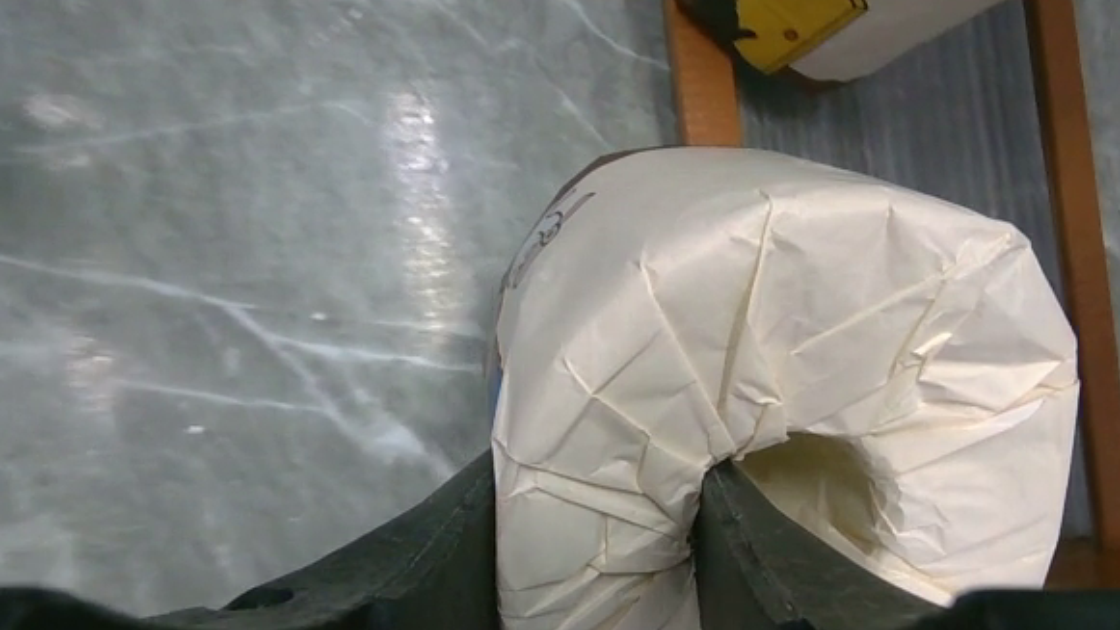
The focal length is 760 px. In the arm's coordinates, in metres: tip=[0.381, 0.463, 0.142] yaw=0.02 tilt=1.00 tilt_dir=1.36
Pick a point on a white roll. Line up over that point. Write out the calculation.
White roll: pixel (708, 305)
Where the gripper would land: (603, 461)
Gap right in the image ≈ 0.003 m
Gap up in the image ≈ 0.024 m
Image right, in the arm's axes = (cos(yaw), sin(yaw)) = (cos(0.02), sin(0.02)) = (1.000, 0.020)
Image up, in the arm's axes = (-sin(yaw), cos(yaw)) = (-0.020, 1.000)
Move = gap right × image right + gap up × image up = 0.003 × (1.000, 0.020) + 0.024 × (-0.020, 1.000) = (0.003, 0.024) m
Target = tip + move = (0.381, 0.463) + (0.003, 0.024) = (0.384, 0.487) m
Distance to move = √(0.003² + 0.024²) = 0.024 m
Lined up already (within 0.02 m)? 0.024 ≥ 0.02, so no
